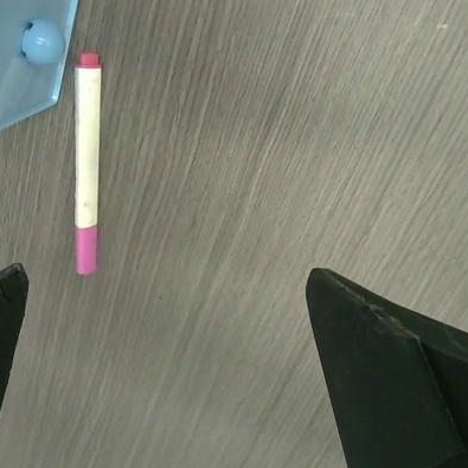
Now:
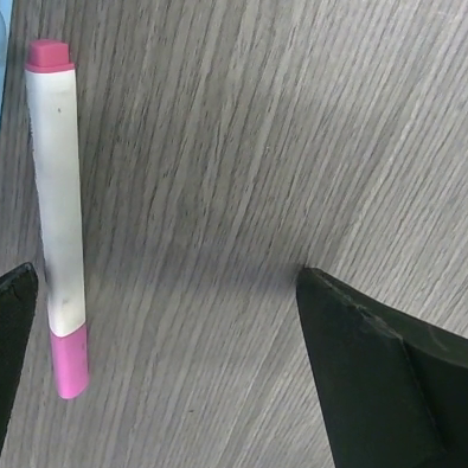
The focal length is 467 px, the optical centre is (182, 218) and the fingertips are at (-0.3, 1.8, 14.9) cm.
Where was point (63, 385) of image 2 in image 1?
[79, 264]
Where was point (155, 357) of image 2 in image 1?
[139, 254]
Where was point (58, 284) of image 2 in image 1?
[82, 189]
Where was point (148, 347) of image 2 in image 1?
[135, 246]
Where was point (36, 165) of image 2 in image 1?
[76, 120]
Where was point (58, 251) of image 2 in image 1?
[84, 166]
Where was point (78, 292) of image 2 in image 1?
[94, 200]
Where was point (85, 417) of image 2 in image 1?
[93, 299]
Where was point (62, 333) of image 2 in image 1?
[81, 225]
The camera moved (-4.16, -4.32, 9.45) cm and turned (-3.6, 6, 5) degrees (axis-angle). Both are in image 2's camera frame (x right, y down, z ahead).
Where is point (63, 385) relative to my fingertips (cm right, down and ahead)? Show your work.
In image 1: (79, 264)
Lens distortion: small
With the camera's turn undone = (79, 264) rotated by (3.6, -6, -5) degrees = (30, 247)
Disparity in y = 247 − 385 = -138 px
Pixels from centre = 247 − 218 = 29 px
Depth = (focal length × move down − pixels from centre × move ahead) ÷ disparity = (467 × (-4.32) − 29 × 9.45) ÷ (-138) = (-2017.44 − 274.05) ÷ (-138) = -2291.49 ÷ (-138) = 16.6 cm
Right of the camera = (x − centre x) × depth ÷ focal length = (63 − 182) × 16.6 ÷ 467 = -4.2 cm
Down from the camera = (y − centre y) × depth ÷ focal length = (385 − 218) × 16.6 ÷ 467 = 5.9 cm
Offset = (right, down, depth) − fingertips = (-4.2, 5.9, 16.6) − (-0.3, 1.8, 14.9) = (-3.9, 4.1, 1.7) cm
Would closing now pinch that exact spot? no
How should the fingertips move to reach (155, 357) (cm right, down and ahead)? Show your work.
In image 1: (139, 254)
Lens distortion: small
With the camera's turn undone = (139, 254) rotated by (3.6, -6, -5) degrees = (91, 231)
Disparity in y = 231 − 357 = -126 px
Pixels from centre = 231 − 218 = 13 px
Depth = (focal length × move down − pixels from centre × move ahead) ÷ disparity = (467 × (-4.32) − 13 × 9.45) ÷ (-126) = (-2017.44 − 122.85) ÷ (-126) = -2140.29 ÷ (-126) = 17.0 cm
Right of the camera = (x − centre x) × depth ÷ focal length = (155 − 182) × 17.0 ÷ 467 = -1.0 cm
Down from the camera = (y − centre y) × depth ÷ focal length = (357 − 218) × 17.0 ÷ 467 = 5.1 cm
Offset = (right, down, depth) − fingertips = (-1.0, 5.1, 17.0) − (-0.3, 1.8, 14.9) = (-0.7, 3.3, 2.1) cm
Would closing now pinch that exact spot? no
